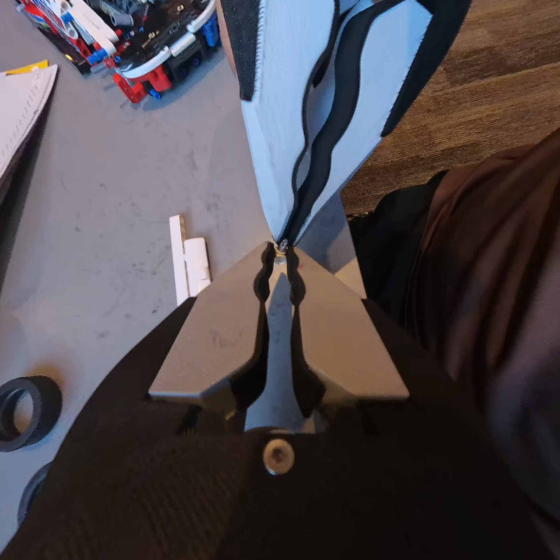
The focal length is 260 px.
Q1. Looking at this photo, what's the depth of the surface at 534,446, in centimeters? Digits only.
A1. 15.0

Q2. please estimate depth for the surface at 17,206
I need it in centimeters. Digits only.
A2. 23.0

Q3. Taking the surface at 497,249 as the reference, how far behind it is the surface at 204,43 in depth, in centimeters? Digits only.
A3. 5.2

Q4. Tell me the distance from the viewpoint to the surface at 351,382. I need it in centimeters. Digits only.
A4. 6.8

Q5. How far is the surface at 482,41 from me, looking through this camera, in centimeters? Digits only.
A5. 99.5

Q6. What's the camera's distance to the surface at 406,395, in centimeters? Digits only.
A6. 6.5

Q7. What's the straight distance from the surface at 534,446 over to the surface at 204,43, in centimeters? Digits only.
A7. 37.4

